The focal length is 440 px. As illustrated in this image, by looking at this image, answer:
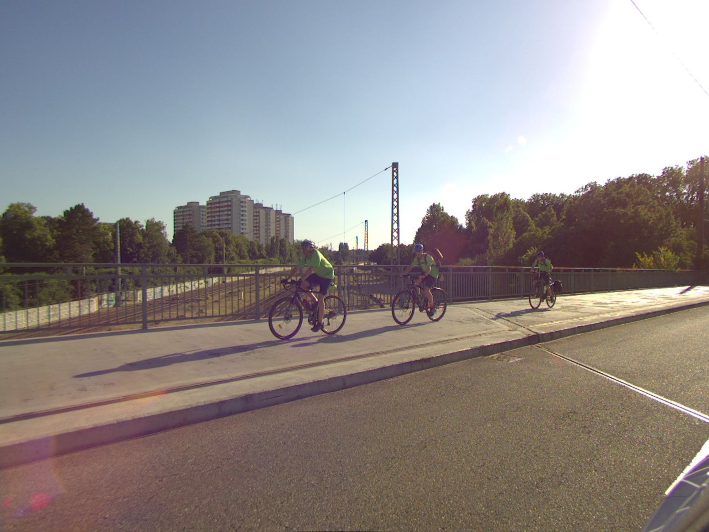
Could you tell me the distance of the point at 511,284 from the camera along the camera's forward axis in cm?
1711

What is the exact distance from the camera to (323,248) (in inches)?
308

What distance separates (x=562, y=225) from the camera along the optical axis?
4899 centimetres

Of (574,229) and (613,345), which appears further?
(574,229)

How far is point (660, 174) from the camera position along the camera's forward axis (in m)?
77.4

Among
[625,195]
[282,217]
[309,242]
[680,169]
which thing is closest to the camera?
[309,242]

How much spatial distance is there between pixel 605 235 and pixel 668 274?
14988 millimetres

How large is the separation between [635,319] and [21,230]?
282ft

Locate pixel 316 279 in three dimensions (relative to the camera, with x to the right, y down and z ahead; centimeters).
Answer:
(-69, 24, 802)

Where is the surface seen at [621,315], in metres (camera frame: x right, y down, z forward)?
(7.07, 1.25, 11.89)

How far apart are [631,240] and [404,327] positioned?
43.3m

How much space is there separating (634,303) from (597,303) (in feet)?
4.44

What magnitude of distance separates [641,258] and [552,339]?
3808 centimetres

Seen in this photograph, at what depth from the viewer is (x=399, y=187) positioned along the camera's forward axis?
2784 cm

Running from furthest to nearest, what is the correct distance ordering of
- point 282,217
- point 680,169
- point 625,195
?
point 680,169, point 625,195, point 282,217

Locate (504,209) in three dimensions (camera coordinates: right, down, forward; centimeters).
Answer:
(2310, -833, 6839)

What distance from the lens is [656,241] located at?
1572 inches

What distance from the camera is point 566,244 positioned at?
45731mm

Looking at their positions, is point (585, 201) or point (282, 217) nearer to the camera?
point (282, 217)

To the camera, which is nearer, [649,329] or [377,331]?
[377,331]

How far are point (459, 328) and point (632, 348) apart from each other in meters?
3.01

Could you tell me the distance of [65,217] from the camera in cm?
7141

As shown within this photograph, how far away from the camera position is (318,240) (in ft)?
25.7
